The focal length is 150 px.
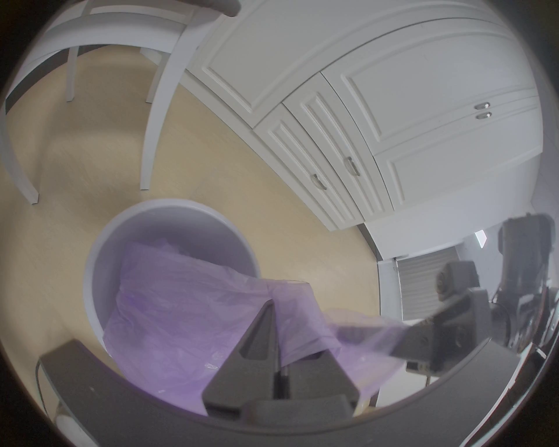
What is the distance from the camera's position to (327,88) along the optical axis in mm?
402

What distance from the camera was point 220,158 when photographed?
0.540 metres

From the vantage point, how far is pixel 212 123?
55.3 cm

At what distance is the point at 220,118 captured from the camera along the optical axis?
58.7cm

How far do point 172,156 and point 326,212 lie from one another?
2.680ft

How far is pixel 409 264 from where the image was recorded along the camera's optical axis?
4.686 meters

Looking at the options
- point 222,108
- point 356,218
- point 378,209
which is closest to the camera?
point 222,108

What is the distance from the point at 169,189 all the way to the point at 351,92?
0.679 metres

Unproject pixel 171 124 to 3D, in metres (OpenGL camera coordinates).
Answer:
(-0.388, 0.359, -0.409)

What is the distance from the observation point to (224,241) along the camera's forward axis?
0.776 feet

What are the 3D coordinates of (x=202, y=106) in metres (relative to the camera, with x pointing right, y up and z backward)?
(-0.349, 0.538, -0.529)

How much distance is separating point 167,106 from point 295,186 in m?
0.704

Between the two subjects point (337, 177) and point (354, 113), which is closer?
point (354, 113)

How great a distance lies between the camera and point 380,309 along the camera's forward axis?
5.562 feet

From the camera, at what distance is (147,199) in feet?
1.045

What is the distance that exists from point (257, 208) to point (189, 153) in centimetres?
32.9

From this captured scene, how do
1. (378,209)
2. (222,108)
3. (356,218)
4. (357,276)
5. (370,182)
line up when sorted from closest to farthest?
(222,108)
(370,182)
(378,209)
(356,218)
(357,276)

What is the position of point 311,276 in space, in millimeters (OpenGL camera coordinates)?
(160, -265, -728)

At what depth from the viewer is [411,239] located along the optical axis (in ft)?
5.209

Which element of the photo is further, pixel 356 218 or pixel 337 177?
pixel 356 218

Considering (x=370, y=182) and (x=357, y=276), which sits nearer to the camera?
(x=370, y=182)

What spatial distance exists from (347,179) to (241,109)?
1.908ft

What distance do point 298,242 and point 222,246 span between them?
527 millimetres
